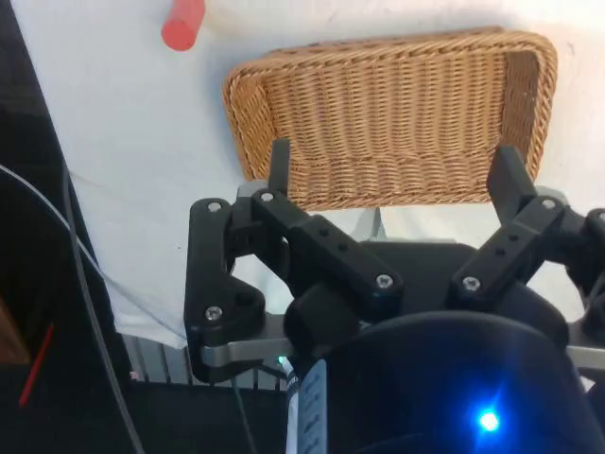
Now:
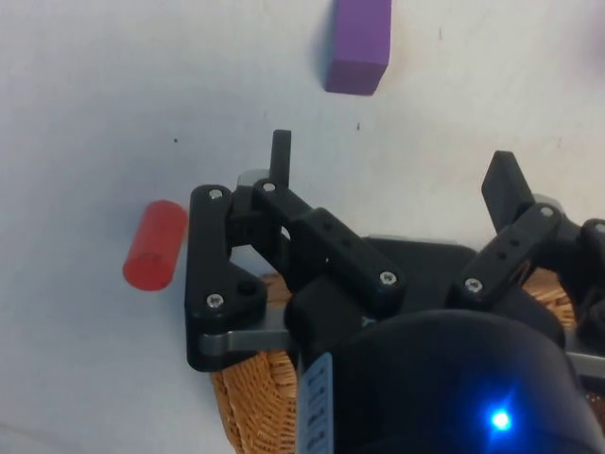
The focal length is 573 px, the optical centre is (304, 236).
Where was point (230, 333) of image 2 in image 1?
moved
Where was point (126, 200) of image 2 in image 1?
out of view
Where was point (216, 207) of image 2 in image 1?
moved
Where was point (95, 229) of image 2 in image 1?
[141, 17]
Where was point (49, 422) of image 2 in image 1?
[119, 188]
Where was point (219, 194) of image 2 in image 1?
moved
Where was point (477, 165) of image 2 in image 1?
out of view
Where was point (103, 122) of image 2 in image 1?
out of view
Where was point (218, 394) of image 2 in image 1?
[235, 140]
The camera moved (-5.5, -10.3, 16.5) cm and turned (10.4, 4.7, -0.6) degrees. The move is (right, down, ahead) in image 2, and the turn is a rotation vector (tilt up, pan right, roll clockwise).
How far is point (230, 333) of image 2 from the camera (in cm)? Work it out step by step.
Match in image 1: it moved, so can't triangulate
Estimated depth ≈ 14.3 cm
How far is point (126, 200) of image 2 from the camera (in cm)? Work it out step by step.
Match in image 1: out of view, so can't triangulate
Estimated depth ≈ 38.1 cm
